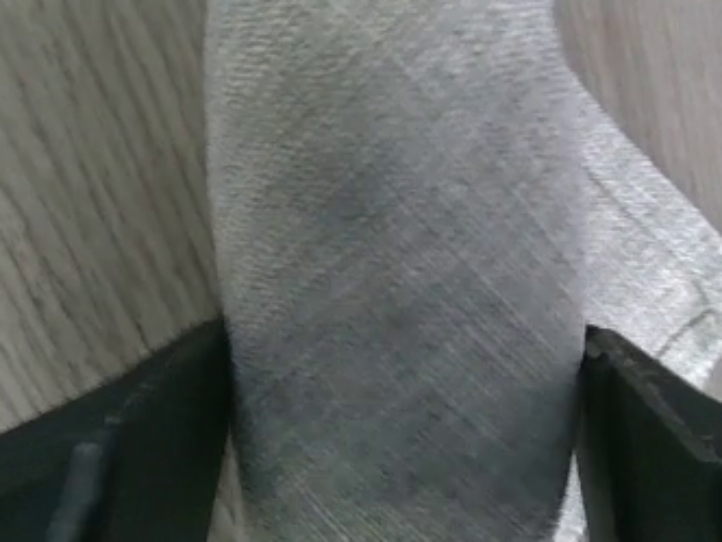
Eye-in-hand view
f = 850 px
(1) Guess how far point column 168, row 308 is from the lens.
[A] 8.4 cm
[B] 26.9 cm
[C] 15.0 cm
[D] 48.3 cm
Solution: C
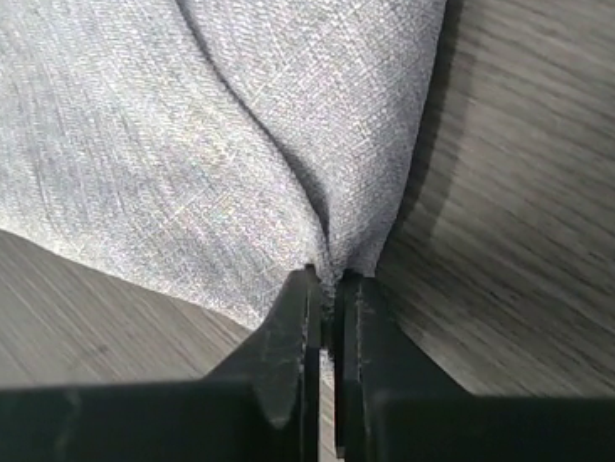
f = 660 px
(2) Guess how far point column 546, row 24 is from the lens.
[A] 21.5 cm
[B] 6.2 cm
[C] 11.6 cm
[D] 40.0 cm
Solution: C
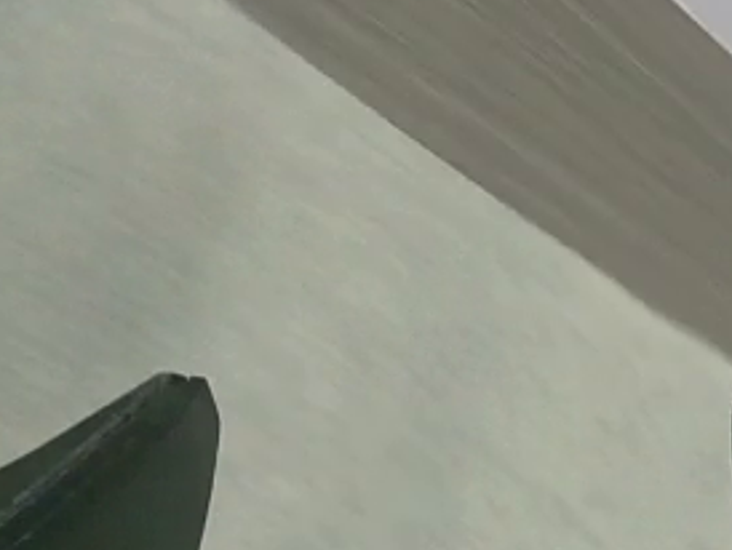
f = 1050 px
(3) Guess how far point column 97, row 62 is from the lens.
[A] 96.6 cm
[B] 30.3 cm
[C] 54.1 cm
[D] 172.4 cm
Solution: B
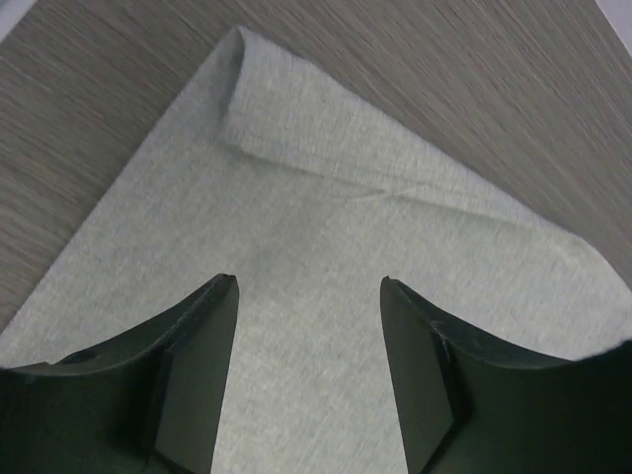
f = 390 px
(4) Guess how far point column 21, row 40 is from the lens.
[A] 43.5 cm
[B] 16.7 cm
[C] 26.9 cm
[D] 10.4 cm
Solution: B
